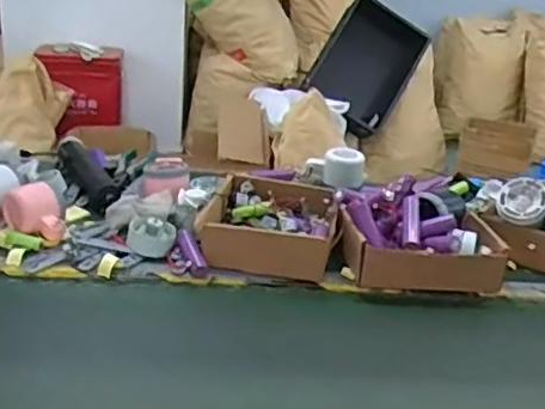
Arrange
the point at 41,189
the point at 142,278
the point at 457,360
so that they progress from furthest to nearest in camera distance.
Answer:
the point at 41,189
the point at 142,278
the point at 457,360

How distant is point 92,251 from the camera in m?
0.76

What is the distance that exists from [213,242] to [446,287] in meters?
0.26

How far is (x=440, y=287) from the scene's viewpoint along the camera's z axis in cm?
77.0

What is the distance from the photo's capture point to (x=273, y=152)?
8.059ft

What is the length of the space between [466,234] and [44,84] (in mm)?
2362

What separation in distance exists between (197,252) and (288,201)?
6.30 inches

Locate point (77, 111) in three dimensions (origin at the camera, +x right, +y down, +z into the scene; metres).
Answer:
(-0.813, -0.386, 2.830)

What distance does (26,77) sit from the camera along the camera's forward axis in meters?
2.68

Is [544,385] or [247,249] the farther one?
[247,249]

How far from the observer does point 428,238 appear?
0.75 metres

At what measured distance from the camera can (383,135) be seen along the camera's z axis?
2930mm

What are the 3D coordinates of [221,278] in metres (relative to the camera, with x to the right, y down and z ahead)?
(-0.056, 0.081, 0.755)

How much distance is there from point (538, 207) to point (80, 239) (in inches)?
20.91

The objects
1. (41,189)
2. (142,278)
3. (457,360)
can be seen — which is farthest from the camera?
(41,189)

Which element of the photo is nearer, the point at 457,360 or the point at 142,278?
the point at 457,360

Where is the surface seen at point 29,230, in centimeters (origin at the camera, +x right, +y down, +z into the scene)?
(-29.1, 3.1, 81.0)

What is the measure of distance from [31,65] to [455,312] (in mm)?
2440

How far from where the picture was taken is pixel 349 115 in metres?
2.92

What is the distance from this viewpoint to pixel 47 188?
33.38 inches

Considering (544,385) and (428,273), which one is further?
(428,273)

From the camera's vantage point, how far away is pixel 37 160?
1.00 metres

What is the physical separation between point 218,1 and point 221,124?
0.52 m
